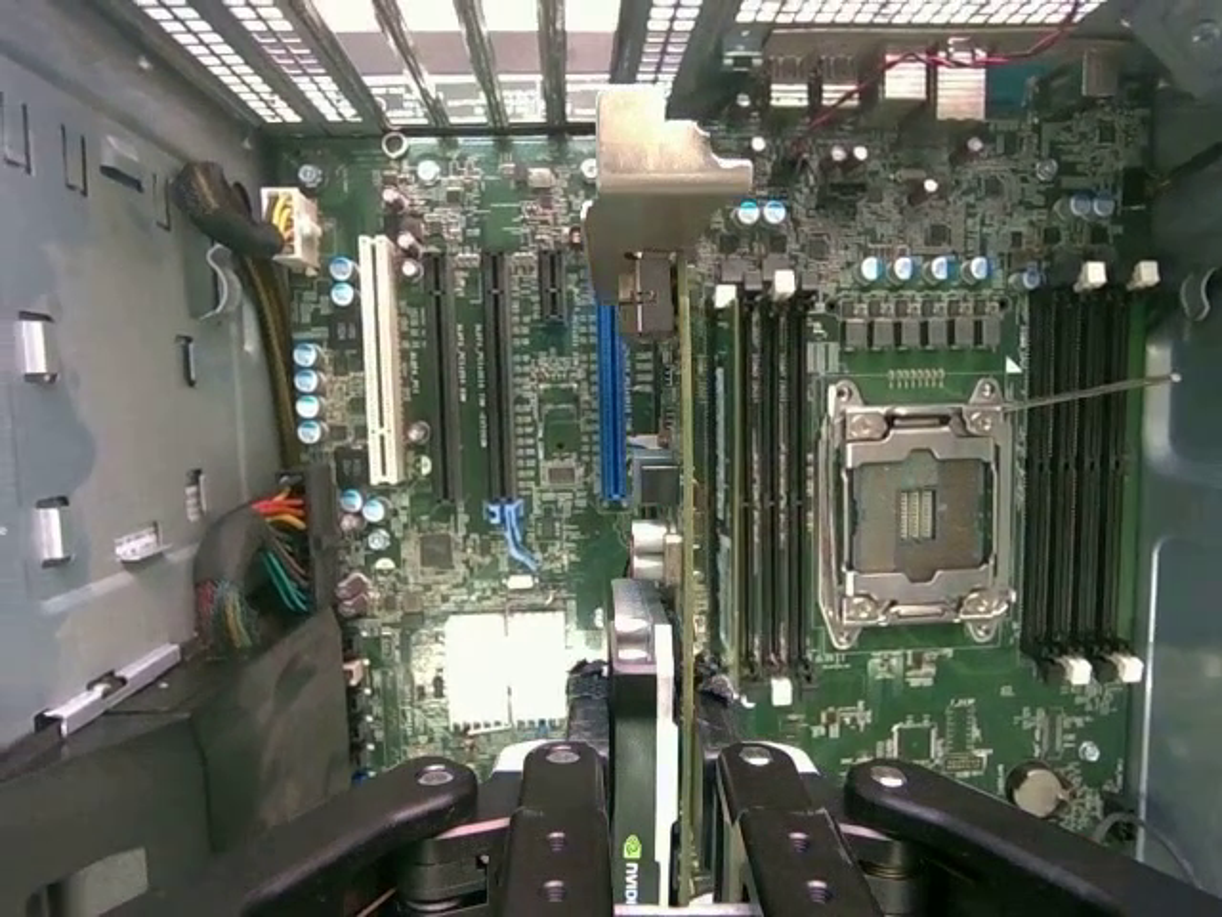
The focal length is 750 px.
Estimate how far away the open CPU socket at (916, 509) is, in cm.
28.6
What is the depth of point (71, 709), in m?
0.156
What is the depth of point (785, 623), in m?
0.288
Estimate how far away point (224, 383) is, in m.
0.235
